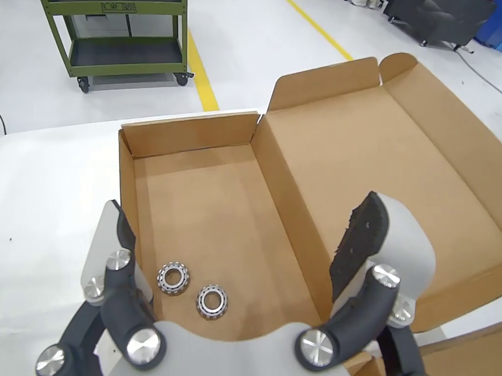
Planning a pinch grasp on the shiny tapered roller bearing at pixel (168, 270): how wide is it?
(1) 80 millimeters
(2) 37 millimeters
(2) 37 millimeters
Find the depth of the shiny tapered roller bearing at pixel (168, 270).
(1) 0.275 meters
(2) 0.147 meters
(1) 0.275 meters
